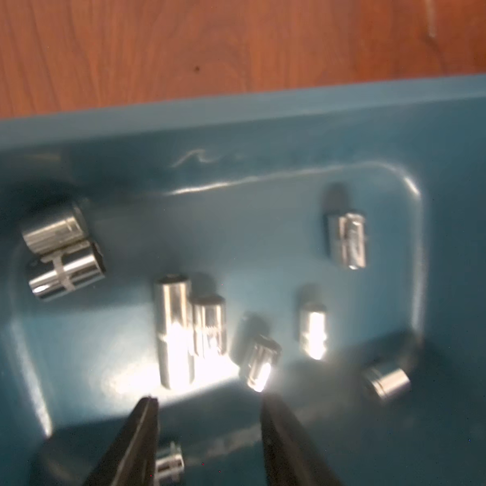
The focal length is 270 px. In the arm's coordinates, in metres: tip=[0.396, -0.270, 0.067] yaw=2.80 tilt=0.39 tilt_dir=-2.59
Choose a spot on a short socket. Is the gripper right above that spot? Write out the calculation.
Short socket: at (211, 304)
Going straight down, the gripper lands at: (195, 348)
Gap right in the image ≈ 0.008 m
Gap up in the image ≈ 0.020 m
Image right, in the arm's axes = (cos(yaw), sin(yaw)) = (cos(2.80), sin(2.80)) = (-0.942, 0.335)
Image up, in the arm's axes = (-sin(yaw), cos(yaw)) = (-0.335, -0.942)
Move = gap right · image right + gap up · image up = 0.008 · (-0.942, 0.335) + 0.020 · (-0.335, -0.942) = (-0.014, -0.016) m
New position = tip + move = (0.396, -0.270) + (-0.014, -0.016) = (0.382, -0.286) m
Distance to move = √((-0.014)² + (-0.016)²) = 0.021 m
Lined up (within 0.02 m)? 0.021 ≥ 0.02, so no
